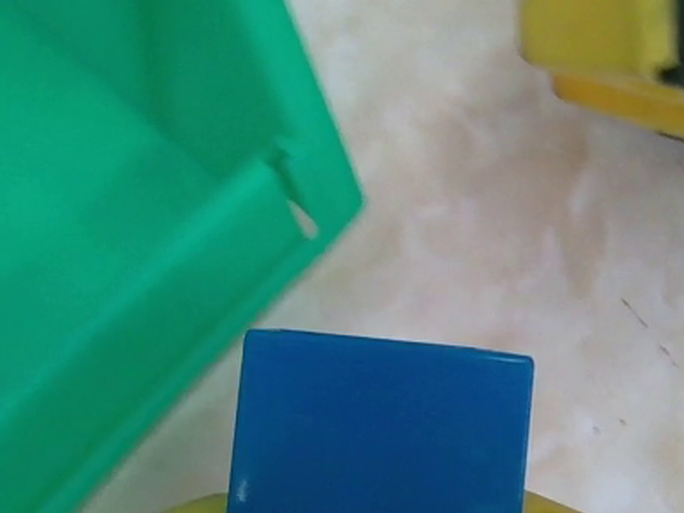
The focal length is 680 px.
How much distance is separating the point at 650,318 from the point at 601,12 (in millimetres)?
105

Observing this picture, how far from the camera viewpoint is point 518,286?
0.606ft

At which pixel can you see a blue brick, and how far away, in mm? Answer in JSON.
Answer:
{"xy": [375, 512], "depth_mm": 68}

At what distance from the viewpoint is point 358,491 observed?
0.068 meters

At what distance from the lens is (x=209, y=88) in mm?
141

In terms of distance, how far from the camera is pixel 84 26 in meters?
0.160

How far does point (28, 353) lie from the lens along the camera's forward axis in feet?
0.505

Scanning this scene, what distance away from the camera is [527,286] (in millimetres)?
185

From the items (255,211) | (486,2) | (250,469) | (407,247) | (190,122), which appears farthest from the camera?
(486,2)

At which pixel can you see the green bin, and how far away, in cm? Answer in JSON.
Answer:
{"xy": [76, 212], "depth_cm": 16.6}

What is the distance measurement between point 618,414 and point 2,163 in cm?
17.1

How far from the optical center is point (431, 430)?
0.226 feet

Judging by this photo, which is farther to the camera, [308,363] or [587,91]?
[587,91]

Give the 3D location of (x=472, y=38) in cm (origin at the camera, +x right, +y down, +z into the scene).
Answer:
(4.0, -6.7, 20.9)

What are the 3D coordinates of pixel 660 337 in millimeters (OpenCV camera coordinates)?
(91, 23, 188)

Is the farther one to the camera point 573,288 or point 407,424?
point 573,288

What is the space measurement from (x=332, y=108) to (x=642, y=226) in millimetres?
98

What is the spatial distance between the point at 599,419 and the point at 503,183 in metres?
0.071

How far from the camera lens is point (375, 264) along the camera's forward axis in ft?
0.588
